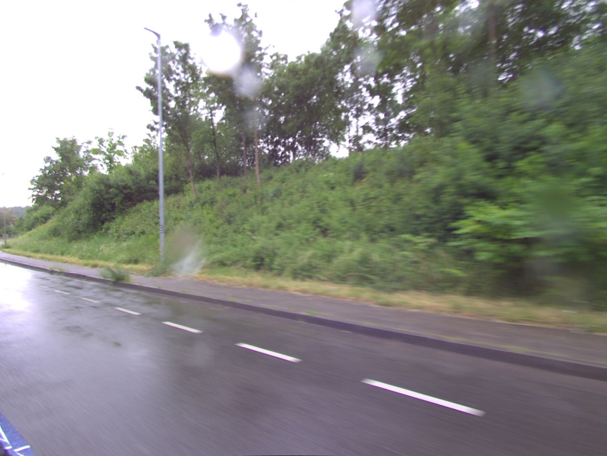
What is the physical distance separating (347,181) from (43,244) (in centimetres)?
2823

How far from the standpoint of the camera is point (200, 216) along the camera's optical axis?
17.1 metres

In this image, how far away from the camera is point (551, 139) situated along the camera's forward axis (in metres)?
7.80

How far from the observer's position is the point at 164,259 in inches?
509

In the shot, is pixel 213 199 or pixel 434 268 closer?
pixel 434 268

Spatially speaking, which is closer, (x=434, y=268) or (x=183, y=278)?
(x=434, y=268)

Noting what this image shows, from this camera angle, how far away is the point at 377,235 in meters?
10.6

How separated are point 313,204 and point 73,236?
833 inches

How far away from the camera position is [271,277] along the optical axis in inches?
419

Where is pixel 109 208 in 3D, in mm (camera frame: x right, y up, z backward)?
(-12999, 1248, -24904)

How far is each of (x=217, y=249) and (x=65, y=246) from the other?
19000 mm

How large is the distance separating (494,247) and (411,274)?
1797 millimetres

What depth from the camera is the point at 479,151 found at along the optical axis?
769 cm

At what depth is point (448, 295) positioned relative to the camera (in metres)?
7.43

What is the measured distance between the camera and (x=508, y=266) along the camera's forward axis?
7041 mm

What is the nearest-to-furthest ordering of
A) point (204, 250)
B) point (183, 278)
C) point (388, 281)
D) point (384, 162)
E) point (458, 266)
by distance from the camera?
point (458, 266) → point (388, 281) → point (183, 278) → point (204, 250) → point (384, 162)

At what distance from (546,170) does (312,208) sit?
7.06 metres

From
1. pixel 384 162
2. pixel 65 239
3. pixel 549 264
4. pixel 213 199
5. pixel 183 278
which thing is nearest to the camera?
pixel 549 264

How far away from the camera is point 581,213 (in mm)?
5829

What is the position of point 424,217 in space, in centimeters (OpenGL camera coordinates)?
(288, 23, -914)

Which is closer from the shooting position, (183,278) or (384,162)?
(183,278)

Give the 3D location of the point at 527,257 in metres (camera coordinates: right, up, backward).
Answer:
(3.94, -0.51, -6.81)

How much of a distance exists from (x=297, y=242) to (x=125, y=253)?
10716 millimetres
